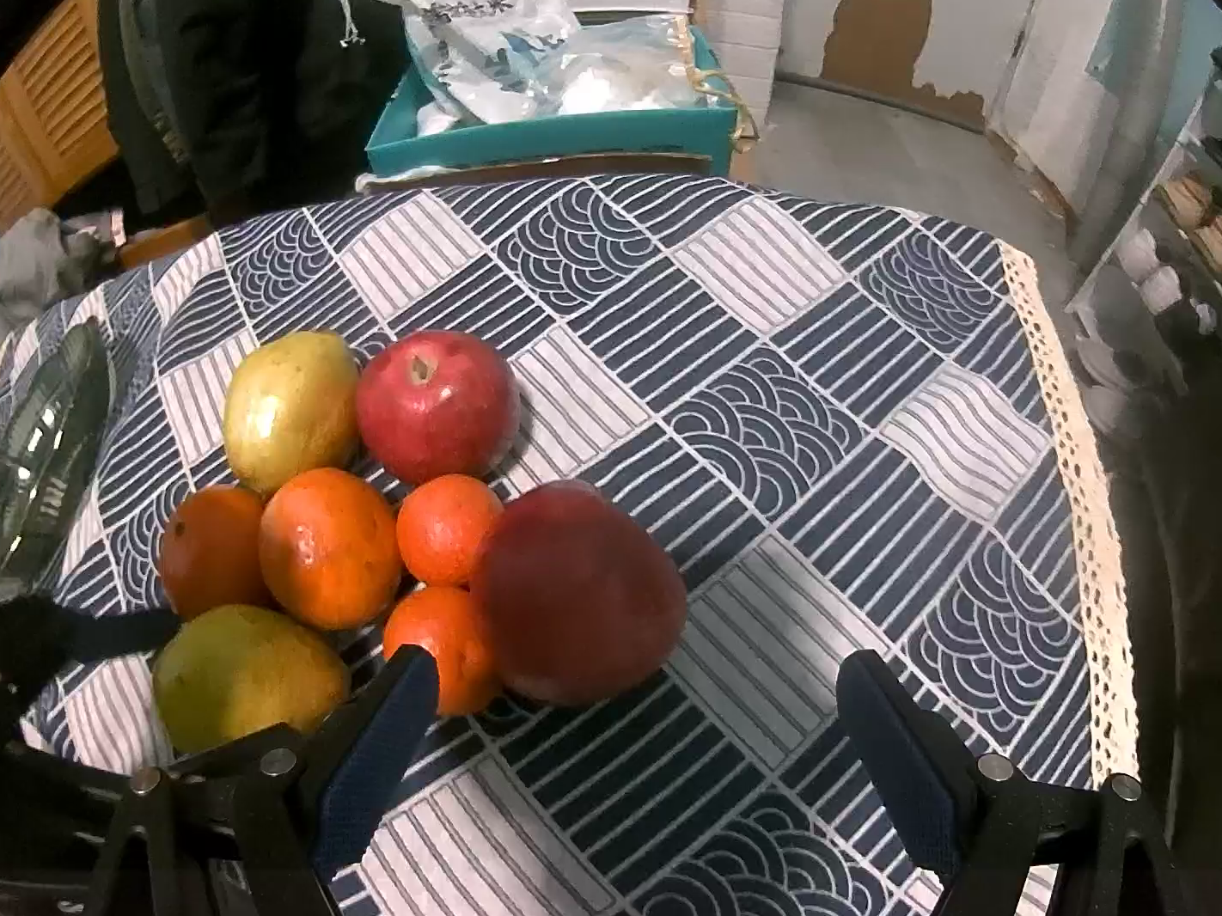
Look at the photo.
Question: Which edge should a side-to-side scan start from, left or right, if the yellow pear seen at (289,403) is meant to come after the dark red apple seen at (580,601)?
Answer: Right

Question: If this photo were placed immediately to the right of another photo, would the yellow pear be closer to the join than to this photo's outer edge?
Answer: Yes

